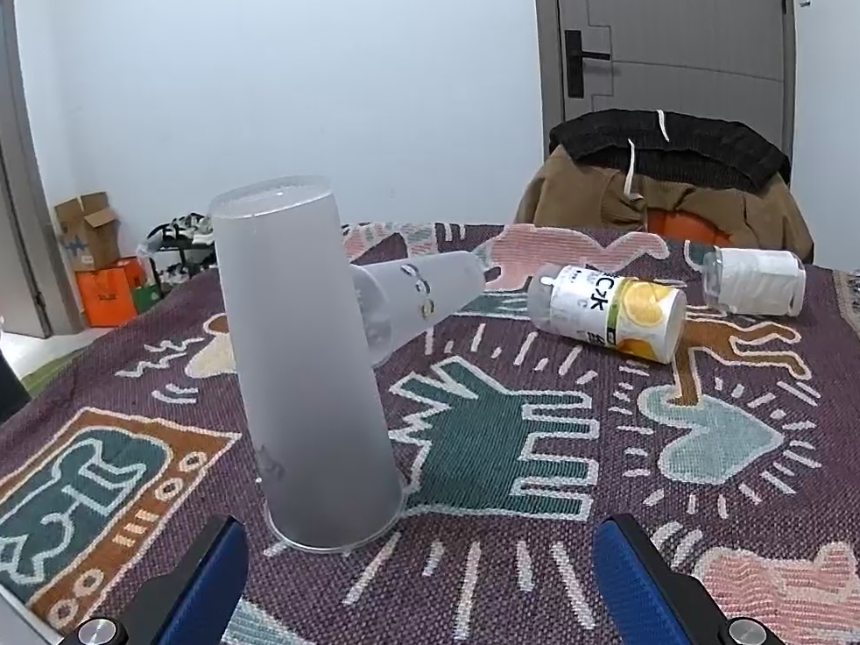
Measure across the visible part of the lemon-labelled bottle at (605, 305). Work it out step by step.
True size ≈ 6.0 cm
Edge pixels: (597, 345), (613, 274)
Apparent size = √((613 − 597)² + (345 − 274)²) = 73 px
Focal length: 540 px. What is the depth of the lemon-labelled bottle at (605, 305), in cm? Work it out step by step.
Distance = focal length × true size / apparent size = 540 × 6.0 / 73 = 44.4 cm
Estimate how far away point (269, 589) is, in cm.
26.0
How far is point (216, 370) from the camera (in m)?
0.471
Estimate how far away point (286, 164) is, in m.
1.966
